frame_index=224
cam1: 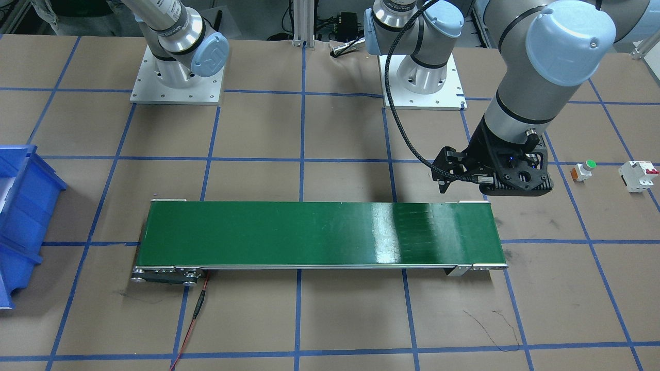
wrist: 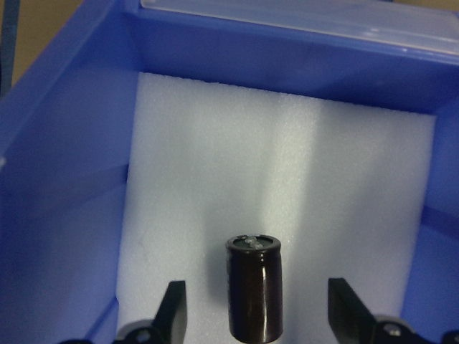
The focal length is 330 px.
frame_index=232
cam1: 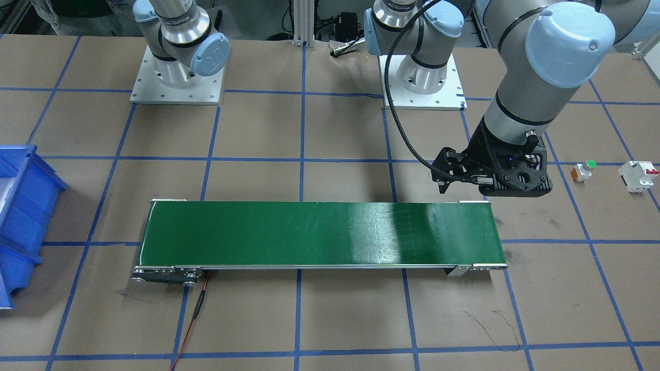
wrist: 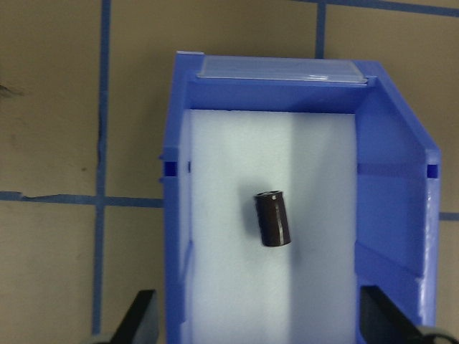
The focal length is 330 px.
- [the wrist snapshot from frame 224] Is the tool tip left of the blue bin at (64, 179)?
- No.
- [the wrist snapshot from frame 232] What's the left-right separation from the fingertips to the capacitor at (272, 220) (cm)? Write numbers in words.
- Right by three centimetres.
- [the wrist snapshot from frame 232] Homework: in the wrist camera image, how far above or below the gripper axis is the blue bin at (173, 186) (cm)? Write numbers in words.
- Up by four centimetres.
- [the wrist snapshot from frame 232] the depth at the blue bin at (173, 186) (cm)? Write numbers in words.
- Twenty-five centimetres.
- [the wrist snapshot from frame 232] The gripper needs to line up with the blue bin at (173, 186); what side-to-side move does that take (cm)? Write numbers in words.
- Left by six centimetres.
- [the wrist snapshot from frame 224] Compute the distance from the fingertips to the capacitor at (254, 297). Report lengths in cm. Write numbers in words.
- Two centimetres.
